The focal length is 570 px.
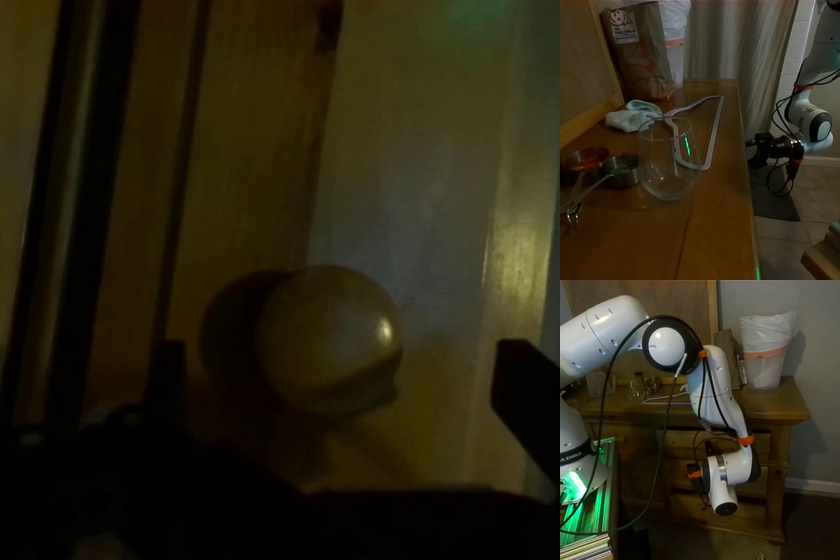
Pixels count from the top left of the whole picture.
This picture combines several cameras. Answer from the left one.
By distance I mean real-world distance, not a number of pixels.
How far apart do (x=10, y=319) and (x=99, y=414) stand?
0.169 feet

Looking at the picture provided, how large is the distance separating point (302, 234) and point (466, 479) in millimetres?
98

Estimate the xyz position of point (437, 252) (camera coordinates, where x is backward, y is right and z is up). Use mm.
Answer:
(-195, 52, 9)

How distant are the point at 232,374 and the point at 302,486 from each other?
4.4cm

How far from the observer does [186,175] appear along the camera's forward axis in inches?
7.86

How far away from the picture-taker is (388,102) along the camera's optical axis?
197mm

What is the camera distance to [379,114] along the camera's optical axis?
0.196m

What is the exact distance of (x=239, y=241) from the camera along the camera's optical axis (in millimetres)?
195

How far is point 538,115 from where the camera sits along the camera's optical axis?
0.677 feet

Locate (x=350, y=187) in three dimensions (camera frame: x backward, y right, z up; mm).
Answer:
(-193, 23, 31)

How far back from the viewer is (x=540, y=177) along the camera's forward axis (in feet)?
0.675

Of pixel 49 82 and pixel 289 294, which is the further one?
pixel 49 82

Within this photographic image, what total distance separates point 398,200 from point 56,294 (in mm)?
129

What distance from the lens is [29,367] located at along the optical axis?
0.690 feet

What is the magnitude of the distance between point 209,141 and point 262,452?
10.9 cm

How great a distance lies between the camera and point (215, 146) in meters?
0.199

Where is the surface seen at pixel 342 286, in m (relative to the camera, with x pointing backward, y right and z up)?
(-0.176, 0.019, -0.002)

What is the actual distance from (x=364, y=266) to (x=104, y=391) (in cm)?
10.2

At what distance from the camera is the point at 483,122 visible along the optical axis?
7.91 inches
